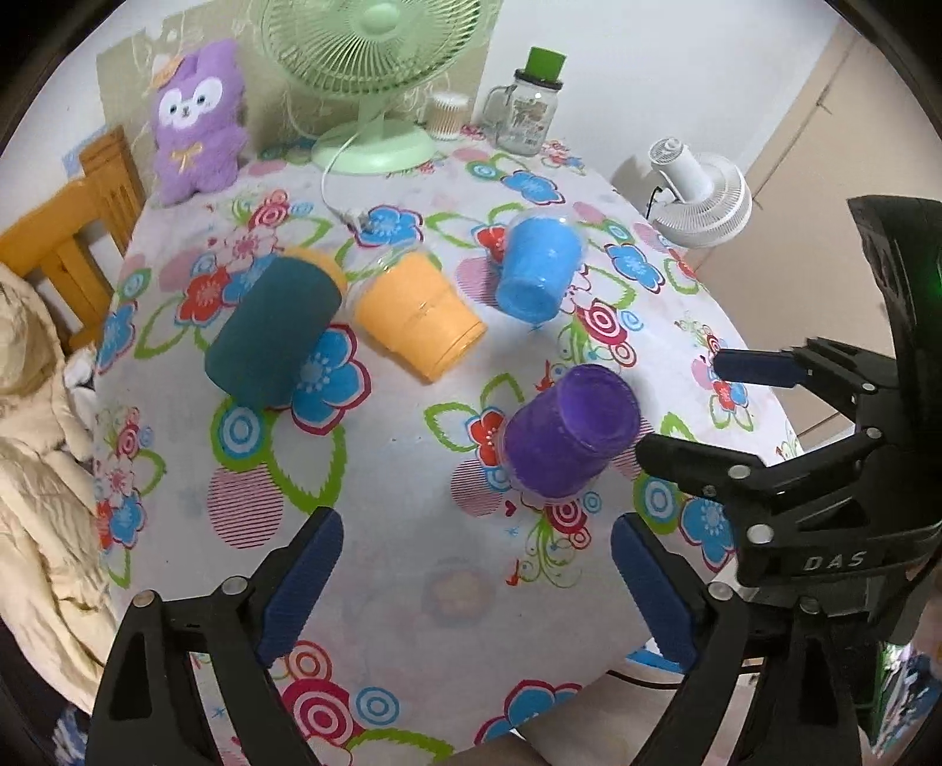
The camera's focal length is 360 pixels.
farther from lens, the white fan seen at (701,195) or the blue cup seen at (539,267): The white fan
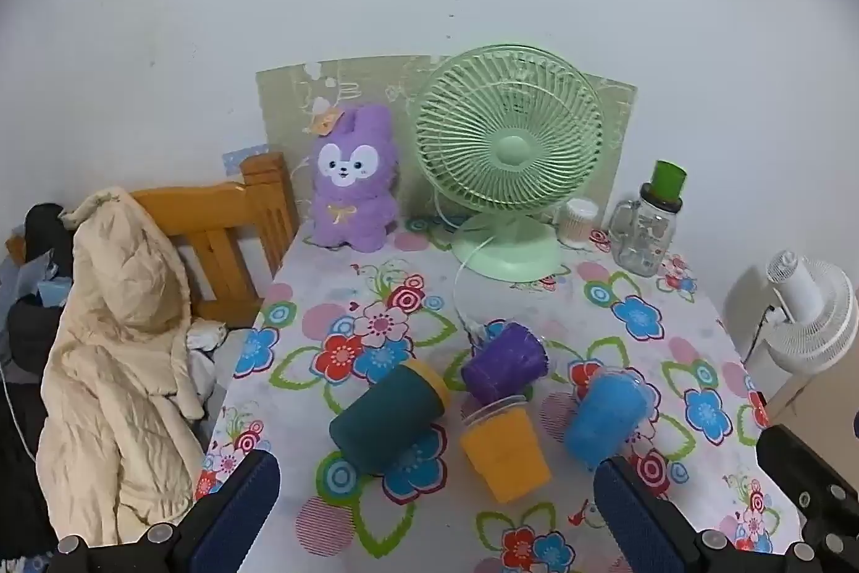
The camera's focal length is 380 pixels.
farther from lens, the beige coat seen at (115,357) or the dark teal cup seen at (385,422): The beige coat
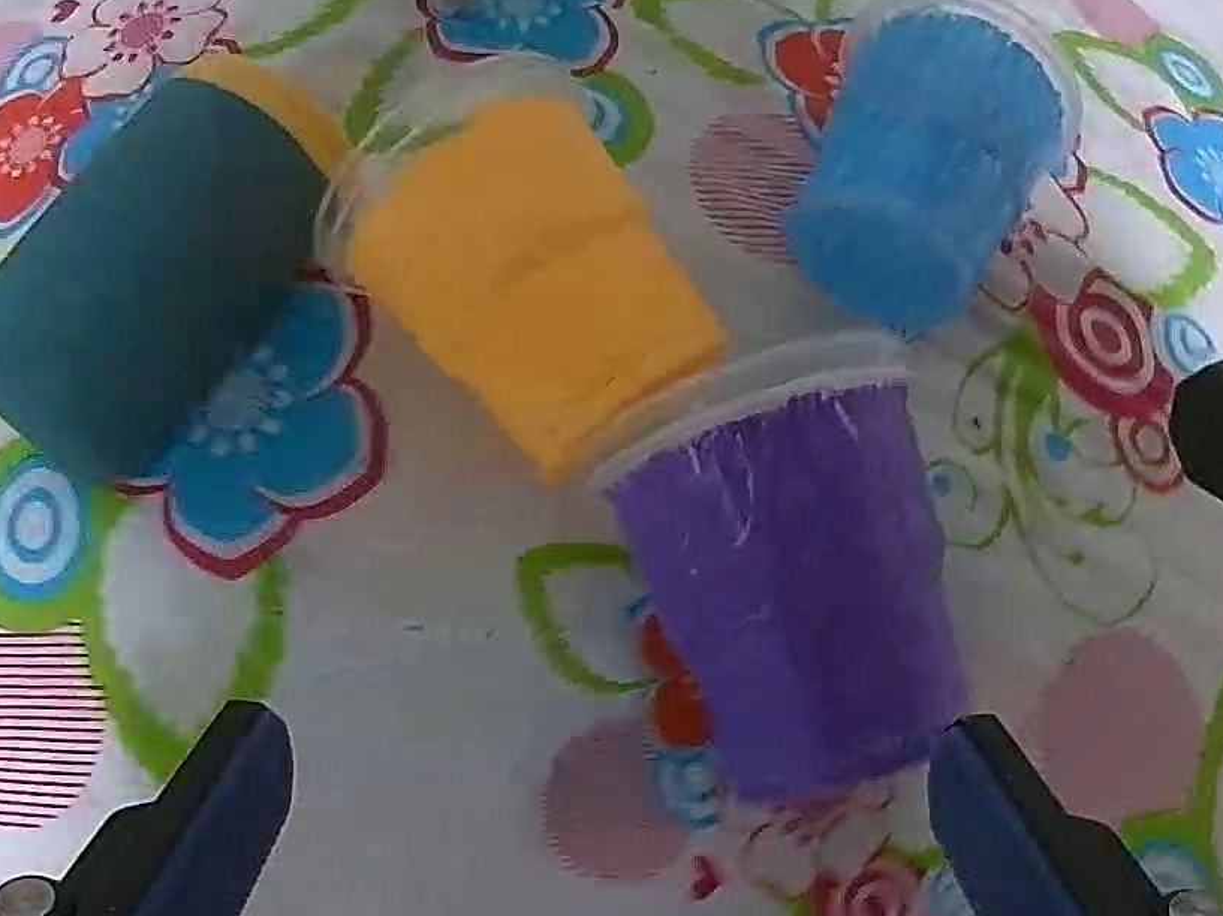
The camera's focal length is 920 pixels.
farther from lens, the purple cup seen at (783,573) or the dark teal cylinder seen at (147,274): The dark teal cylinder
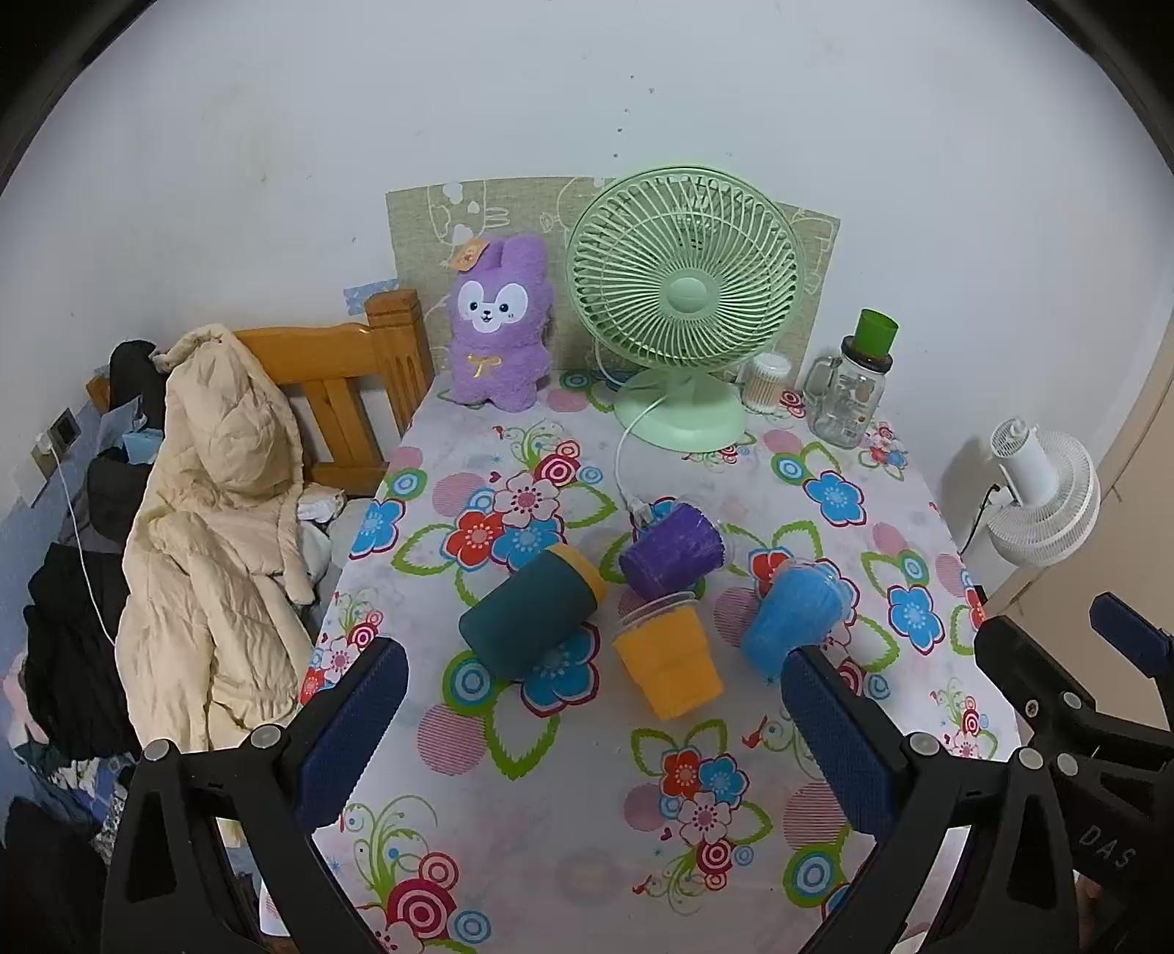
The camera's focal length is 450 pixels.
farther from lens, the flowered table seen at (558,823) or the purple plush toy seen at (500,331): The purple plush toy
